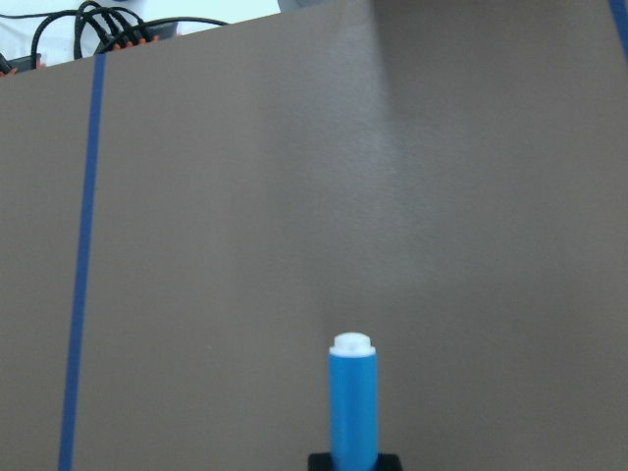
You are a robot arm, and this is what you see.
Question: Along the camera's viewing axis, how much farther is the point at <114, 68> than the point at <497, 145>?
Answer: 0.101 metres

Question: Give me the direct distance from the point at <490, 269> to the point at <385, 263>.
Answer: 0.068 metres

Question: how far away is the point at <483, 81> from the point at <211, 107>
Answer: 0.219 metres

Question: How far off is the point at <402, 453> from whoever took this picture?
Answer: 0.270 metres

